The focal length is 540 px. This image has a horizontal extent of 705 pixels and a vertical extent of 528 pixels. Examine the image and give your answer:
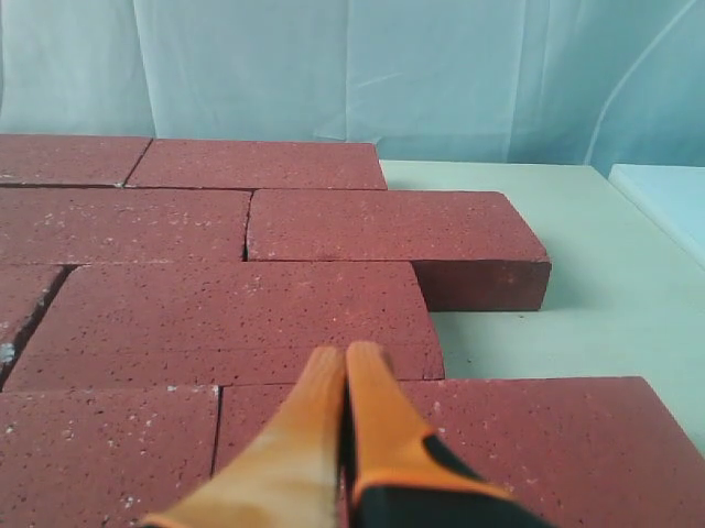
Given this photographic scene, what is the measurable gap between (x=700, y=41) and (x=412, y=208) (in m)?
0.479

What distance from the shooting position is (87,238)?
0.411 m

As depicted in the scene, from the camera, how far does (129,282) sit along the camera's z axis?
0.365 m

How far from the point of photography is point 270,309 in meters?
0.349

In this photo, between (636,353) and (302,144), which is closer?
(636,353)

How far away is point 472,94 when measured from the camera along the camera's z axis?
697 mm

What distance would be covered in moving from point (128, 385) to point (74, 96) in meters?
0.517

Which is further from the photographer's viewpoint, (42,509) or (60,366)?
(60,366)

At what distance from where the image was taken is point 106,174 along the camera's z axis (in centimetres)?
49.7

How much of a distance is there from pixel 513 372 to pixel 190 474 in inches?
9.21

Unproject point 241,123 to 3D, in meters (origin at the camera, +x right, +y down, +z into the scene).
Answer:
(-0.142, -0.151, 0.703)

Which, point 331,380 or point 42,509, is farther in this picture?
point 42,509

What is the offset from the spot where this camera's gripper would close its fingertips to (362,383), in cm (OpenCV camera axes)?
(0.2, -0.7, -2.4)

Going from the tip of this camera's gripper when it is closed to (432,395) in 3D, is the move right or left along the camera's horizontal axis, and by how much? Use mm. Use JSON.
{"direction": "right", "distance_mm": 43}

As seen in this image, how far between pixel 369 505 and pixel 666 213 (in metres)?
0.611

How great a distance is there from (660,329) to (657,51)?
416mm

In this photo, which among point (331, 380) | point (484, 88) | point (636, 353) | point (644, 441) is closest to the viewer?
point (331, 380)

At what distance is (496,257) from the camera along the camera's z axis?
41.5cm

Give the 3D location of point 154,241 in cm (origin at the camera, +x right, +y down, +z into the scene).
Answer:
(-14.9, 0.1, 41.1)

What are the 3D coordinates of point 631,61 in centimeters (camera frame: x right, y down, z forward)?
(35.0, -22.5, 68.6)

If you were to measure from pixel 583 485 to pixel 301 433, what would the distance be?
221mm

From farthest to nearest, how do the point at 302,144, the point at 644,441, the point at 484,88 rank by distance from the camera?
the point at 484,88 → the point at 302,144 → the point at 644,441

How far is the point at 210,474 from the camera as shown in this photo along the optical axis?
0.248 m

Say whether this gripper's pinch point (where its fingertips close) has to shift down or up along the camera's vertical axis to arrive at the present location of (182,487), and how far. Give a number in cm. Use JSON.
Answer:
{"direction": "down", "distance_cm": 7.7}

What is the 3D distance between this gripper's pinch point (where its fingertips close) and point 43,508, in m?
0.188

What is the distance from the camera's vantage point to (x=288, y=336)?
32.9 cm

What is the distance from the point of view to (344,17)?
2.107ft
